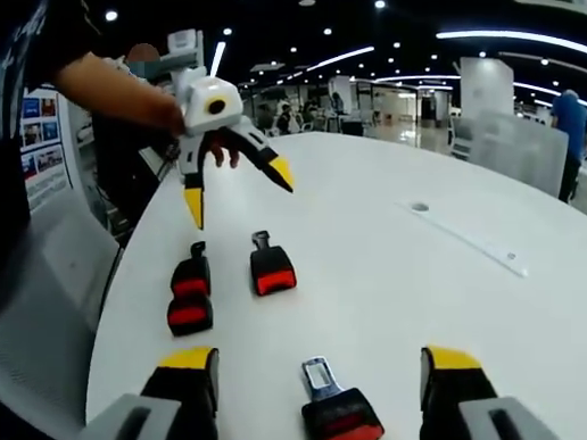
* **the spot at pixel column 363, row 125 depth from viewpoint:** 544.0 centimeters.
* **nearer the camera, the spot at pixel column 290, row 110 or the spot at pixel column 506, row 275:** The spot at pixel column 506, row 275.
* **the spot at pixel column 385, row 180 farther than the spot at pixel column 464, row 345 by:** 43.7 centimeters.
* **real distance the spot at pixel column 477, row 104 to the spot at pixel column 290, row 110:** 423.5 centimeters.
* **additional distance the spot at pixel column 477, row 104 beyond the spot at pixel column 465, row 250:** 280.8 centimeters.
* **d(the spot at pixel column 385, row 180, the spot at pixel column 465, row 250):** 34.1 centimeters.
